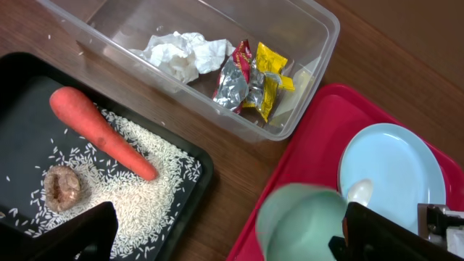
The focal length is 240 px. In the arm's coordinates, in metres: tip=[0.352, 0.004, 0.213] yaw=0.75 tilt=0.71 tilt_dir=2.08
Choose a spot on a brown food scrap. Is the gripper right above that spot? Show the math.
Brown food scrap: at (61, 185)
Where the gripper would land: (196, 195)
Gap right in the image ≈ -0.150 m
Gap up in the image ≈ 0.010 m
Image right, in the arm's axes = (cos(yaw), sin(yaw)) = (cos(0.75), sin(0.75)) = (0.732, 0.682)
Image up, in the arm's axes = (-sin(yaw), cos(yaw)) = (-0.682, 0.732)
Move = gap right × image right + gap up × image up = -0.150 × (0.732, 0.682) + 0.010 × (-0.682, 0.732) = (-0.117, -0.095) m
Goal = tip + move = (0.352, 0.004) + (-0.117, -0.095) = (0.235, -0.091) m
Length of the move = √((-0.117)² + (-0.095)²) = 0.151 m
Lined up (within 0.02 m)? 0.151 ≥ 0.02, so no
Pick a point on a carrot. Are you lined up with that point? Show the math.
Carrot: at (75, 109)
Where the gripper would land: (196, 195)
Gap right in the image ≈ -0.143 m
Gap up in the image ≈ 0.094 m
Image right, in the arm's axes = (cos(yaw), sin(yaw)) = (cos(0.75), sin(0.75)) = (0.732, 0.682)
Image up, in the arm's axes = (-sin(yaw), cos(yaw)) = (-0.682, 0.732)
Move = gap right × image right + gap up × image up = -0.143 × (0.732, 0.682) + 0.094 × (-0.682, 0.732) = (-0.169, -0.029) m
Goal = tip + move = (0.352, 0.004) + (-0.169, -0.029) = (0.183, -0.025) m
Length of the move = √((-0.169)² + (-0.029)²) = 0.171 m
Lined up (within 0.02 m)? 0.171 ≥ 0.02, so no
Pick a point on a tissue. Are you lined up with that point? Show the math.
Tissue: at (184, 55)
Where the gripper would land: (196, 195)
Gap right in the image ≈ -0.025 m
Gap up in the image ≈ 0.167 m
Image right, in the arm's axes = (cos(yaw), sin(yaw)) = (cos(0.75), sin(0.75)) = (0.732, 0.682)
Image up, in the arm's axes = (-sin(yaw), cos(yaw)) = (-0.682, 0.732)
Move = gap right × image right + gap up × image up = -0.025 × (0.732, 0.682) + 0.167 × (-0.682, 0.732) = (-0.132, 0.105) m
Goal = tip + move = (0.352, 0.004) + (-0.132, 0.105) = (0.220, 0.109) m
Length of the move = √((-0.132)² + 0.105²) = 0.169 m
Lined up (within 0.02 m)? 0.169 ≥ 0.02, so no
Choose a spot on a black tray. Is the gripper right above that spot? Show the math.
Black tray: at (31, 78)
Where the gripper would land: (196, 195)
Gap right in the image ≈ -0.214 m
Gap up in the image ≈ 0.141 m
Image right, in the arm's axes = (cos(yaw), sin(yaw)) = (cos(0.75), sin(0.75)) = (0.732, 0.682)
Image up, in the arm's axes = (-sin(yaw), cos(yaw)) = (-0.682, 0.732)
Move = gap right × image right + gap up × image up = -0.214 × (0.732, 0.682) + 0.141 × (-0.682, 0.732) = (-0.253, -0.043) m
Goal = tip + move = (0.352, 0.004) + (-0.253, -0.043) = (0.099, -0.039) m
Length of the move = √((-0.253)² + (-0.043)²) = 0.257 m
Lined up (within 0.02 m)? 0.257 ≥ 0.02, so no
